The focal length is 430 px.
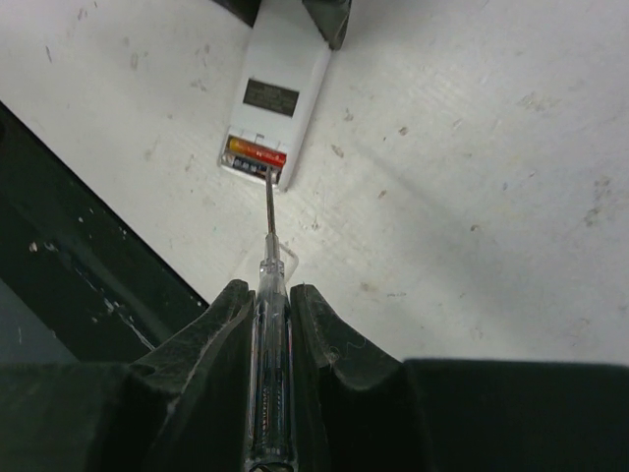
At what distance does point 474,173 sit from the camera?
0.28 metres

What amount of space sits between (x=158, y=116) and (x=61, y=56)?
0.344ft

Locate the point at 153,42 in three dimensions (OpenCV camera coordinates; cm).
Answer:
(-12.2, -14.6, 31.3)

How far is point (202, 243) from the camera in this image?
1.082ft

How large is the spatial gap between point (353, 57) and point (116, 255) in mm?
245

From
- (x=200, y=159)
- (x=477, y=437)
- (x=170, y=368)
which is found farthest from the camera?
(x=200, y=159)

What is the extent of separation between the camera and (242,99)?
28.5cm

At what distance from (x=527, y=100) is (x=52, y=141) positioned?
36.2 centimetres

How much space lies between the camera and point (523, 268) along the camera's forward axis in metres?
0.28

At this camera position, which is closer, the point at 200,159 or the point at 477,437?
the point at 477,437

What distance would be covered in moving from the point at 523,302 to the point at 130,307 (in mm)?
301

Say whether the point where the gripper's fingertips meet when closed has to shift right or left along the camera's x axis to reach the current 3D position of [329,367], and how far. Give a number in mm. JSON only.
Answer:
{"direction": "right", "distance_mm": 18}

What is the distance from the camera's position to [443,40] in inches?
10.58

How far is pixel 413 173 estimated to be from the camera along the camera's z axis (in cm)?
28.6

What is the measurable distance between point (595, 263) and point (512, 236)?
0.159 ft

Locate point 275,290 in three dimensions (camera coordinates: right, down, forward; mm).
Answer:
(-12, 17, 134)

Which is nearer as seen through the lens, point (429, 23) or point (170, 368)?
point (170, 368)

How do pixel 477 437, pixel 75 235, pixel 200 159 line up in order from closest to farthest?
pixel 477 437 → pixel 200 159 → pixel 75 235

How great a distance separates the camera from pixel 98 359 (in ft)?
1.22

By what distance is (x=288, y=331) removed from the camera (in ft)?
0.40

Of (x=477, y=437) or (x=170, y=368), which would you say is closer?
(x=477, y=437)

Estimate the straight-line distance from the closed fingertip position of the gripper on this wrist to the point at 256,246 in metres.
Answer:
0.17

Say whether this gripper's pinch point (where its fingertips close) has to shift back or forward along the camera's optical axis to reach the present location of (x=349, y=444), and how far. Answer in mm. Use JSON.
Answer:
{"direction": "back", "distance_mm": 100}

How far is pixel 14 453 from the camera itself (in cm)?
2.7

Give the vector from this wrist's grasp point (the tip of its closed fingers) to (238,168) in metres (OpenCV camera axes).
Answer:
(-0.039, -0.065, 0.149)

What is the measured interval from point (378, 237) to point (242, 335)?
21.2cm

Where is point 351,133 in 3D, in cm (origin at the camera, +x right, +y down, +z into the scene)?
(2.4, -6.9, 29.0)
